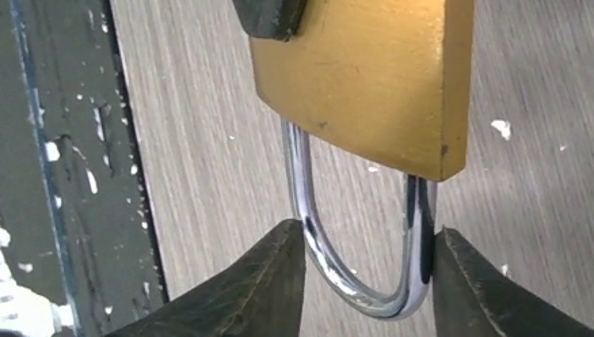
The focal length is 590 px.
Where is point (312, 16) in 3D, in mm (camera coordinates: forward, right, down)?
(125, 4, -32)

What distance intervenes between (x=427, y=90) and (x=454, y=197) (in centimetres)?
15.9

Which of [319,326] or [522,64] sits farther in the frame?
[319,326]

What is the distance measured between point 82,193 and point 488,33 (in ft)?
0.789

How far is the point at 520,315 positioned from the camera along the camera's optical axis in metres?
0.084

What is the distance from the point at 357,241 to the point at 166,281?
0.113 metres

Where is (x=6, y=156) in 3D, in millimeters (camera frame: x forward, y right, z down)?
(374, -170, -7)

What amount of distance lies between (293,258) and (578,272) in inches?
6.44

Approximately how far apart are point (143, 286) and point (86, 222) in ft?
0.169

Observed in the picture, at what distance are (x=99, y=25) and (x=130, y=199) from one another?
0.328ft

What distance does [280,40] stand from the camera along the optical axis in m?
0.130

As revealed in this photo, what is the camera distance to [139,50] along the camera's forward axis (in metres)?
0.336

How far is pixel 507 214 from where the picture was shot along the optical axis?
25.0cm

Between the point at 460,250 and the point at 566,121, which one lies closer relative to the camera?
the point at 460,250

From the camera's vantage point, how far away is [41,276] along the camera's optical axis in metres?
0.362

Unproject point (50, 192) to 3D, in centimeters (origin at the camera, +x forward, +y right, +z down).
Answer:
(36.0, -14.0, 1.4)

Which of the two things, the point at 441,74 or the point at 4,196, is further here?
the point at 4,196

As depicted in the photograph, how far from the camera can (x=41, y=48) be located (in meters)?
0.366

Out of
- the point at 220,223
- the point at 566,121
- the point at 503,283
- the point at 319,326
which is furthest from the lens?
the point at 220,223

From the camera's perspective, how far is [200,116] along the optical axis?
1.049 ft

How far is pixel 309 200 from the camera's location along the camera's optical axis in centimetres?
17.2

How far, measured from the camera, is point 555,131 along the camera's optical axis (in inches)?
9.50

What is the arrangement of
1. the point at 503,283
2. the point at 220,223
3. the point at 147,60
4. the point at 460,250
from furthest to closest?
the point at 147,60, the point at 220,223, the point at 460,250, the point at 503,283
